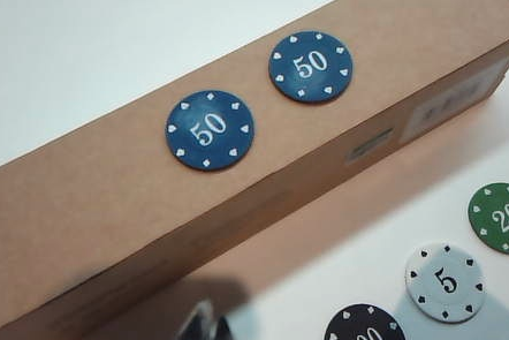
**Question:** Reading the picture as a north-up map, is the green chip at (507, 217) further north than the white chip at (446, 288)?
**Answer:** yes

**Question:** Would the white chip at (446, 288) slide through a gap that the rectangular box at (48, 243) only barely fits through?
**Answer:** yes

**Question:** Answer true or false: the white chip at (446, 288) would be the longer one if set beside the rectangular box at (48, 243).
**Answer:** false

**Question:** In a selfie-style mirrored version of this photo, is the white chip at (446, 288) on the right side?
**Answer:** no

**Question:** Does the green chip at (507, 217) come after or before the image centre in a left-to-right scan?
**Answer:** after

